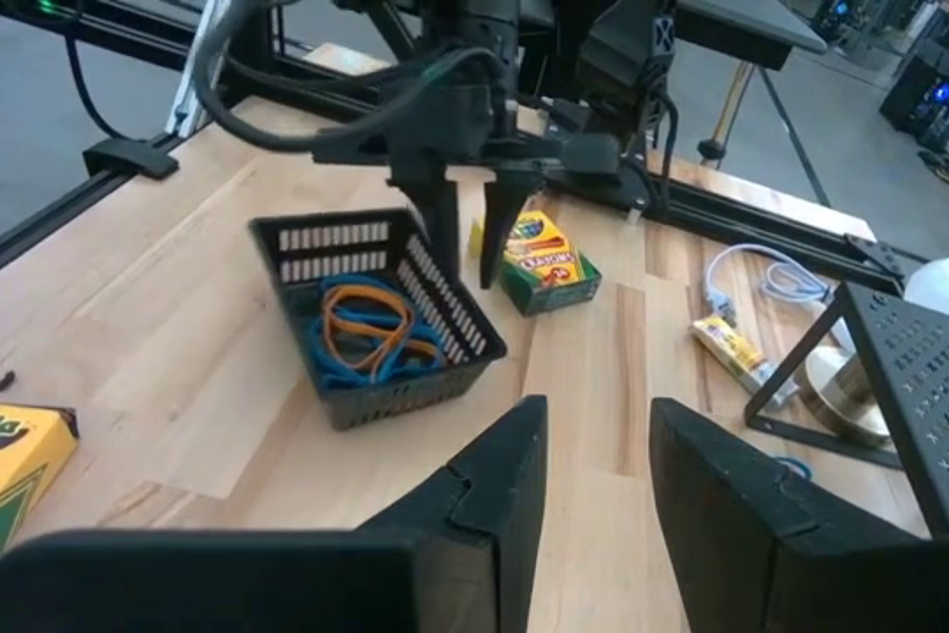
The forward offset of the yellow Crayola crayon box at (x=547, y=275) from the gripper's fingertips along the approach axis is 0.344 metres.
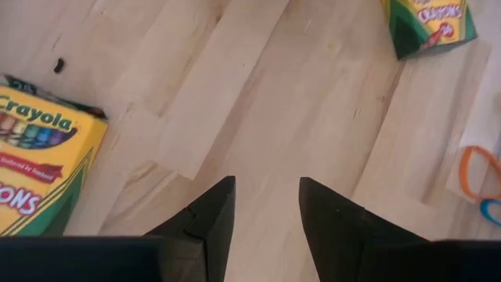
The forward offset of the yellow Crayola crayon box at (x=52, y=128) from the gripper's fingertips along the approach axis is 0.066 metres.
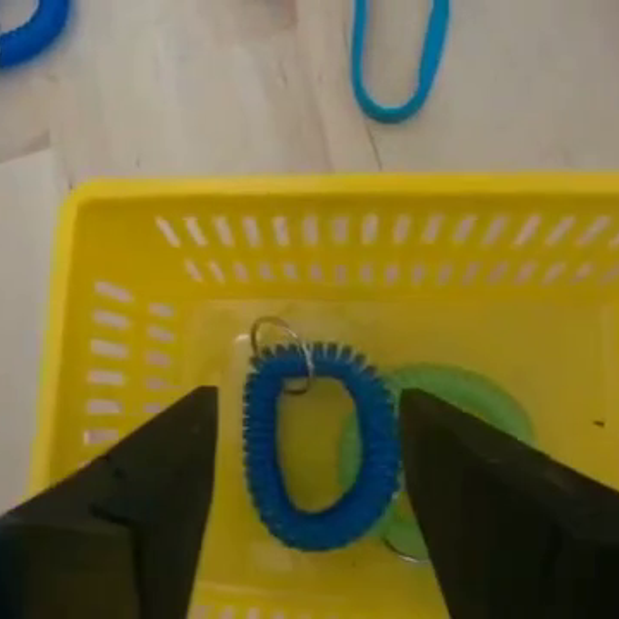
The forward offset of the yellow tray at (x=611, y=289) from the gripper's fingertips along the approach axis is 0.045 metres.
